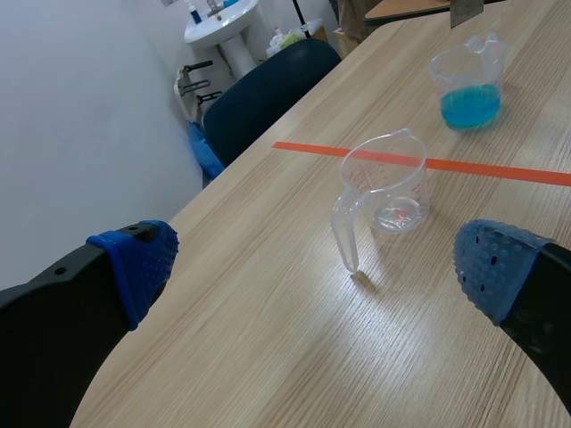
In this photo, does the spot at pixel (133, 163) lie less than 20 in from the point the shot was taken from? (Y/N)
N
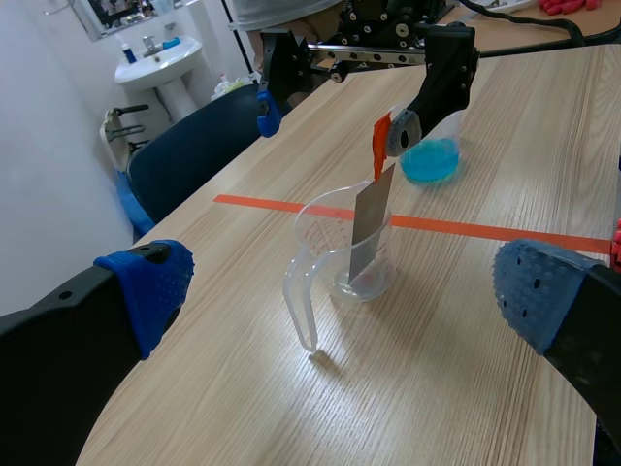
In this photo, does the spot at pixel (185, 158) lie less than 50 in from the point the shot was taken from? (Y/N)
Y
